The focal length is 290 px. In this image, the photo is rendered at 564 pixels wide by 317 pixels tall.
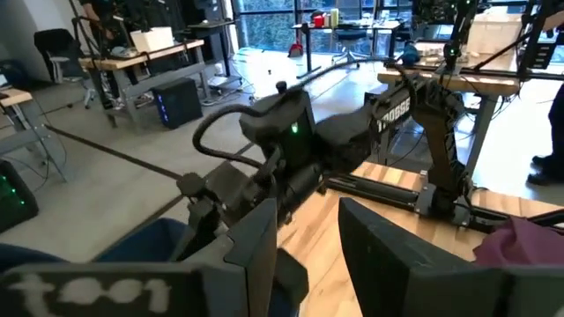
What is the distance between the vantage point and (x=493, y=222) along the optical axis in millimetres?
702

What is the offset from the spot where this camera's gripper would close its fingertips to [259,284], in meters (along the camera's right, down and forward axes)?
(-0.016, 0.010, -0.042)

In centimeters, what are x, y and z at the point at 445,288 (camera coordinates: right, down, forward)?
(2.7, 2.1, 4.8)

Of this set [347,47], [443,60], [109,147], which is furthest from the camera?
[347,47]

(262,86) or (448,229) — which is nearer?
(448,229)

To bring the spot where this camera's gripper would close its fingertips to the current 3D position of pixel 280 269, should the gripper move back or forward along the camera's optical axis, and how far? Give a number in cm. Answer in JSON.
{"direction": "forward", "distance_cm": 14.6}

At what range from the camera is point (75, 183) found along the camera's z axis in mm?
2586

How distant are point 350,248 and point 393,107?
0.354 metres

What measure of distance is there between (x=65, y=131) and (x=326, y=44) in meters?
4.225

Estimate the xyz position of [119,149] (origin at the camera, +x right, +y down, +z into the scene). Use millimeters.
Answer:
(-1823, -134, 3136)

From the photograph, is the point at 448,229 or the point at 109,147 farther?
the point at 109,147

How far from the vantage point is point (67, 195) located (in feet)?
7.966

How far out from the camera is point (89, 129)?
369.6 centimetres

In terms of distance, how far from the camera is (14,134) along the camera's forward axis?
2313 millimetres

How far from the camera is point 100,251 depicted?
1869 millimetres

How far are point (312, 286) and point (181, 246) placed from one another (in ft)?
1.326

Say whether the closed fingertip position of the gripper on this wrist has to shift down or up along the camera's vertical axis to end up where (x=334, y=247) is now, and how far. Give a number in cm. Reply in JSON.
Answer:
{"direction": "down", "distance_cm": 19.5}

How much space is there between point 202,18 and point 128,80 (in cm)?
164.5

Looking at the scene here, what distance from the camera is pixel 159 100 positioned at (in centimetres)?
336.0

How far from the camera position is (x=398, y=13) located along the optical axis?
14.327ft

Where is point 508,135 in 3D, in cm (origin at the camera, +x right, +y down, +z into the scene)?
(214.0, -25.0, 269.3)

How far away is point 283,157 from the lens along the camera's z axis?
1.012 feet

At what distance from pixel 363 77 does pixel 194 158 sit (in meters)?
3.170

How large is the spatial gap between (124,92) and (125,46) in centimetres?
57.1

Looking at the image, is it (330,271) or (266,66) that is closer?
(330,271)

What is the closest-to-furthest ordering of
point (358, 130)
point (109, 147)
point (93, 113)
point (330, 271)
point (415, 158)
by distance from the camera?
point (358, 130)
point (330, 271)
point (415, 158)
point (109, 147)
point (93, 113)

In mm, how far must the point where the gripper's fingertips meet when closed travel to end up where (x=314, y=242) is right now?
644
